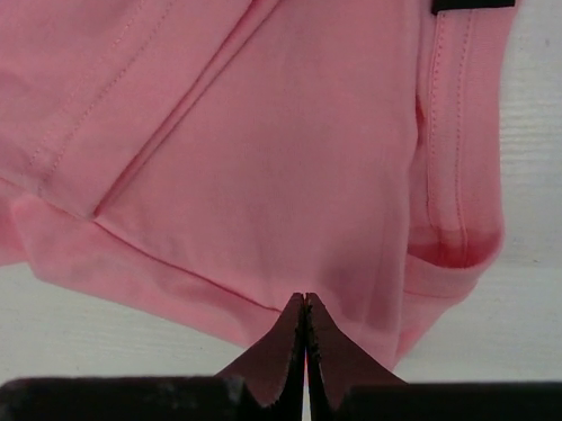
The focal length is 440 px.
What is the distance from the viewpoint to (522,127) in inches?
5.23

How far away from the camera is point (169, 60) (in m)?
0.14

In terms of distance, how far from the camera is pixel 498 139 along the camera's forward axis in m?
0.13

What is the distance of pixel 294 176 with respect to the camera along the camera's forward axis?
0.488 ft

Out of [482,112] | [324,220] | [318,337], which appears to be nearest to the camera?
[318,337]

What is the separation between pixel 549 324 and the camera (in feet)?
0.54

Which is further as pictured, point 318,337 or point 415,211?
point 415,211

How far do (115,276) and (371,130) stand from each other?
10.8 cm

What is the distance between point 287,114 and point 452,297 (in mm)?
87

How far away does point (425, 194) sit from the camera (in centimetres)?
14.4

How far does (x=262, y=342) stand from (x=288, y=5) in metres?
0.09

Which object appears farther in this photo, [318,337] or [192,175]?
[192,175]

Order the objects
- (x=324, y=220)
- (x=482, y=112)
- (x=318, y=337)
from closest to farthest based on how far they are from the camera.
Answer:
(x=318, y=337)
(x=482, y=112)
(x=324, y=220)

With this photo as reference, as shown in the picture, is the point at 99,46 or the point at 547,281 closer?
the point at 99,46

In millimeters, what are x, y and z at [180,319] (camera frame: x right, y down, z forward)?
(-40, 43, 176)

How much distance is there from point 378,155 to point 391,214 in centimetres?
2.0

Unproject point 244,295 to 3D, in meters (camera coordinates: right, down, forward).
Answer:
(-0.013, 0.032, 0.168)

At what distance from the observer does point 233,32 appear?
13.2 cm

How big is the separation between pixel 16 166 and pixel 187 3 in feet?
0.25

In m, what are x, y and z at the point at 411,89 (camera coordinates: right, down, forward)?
(0.038, -0.035, 0.130)

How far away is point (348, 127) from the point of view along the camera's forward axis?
0.14 m

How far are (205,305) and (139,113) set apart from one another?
0.241 feet

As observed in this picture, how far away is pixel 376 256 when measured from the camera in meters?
0.15
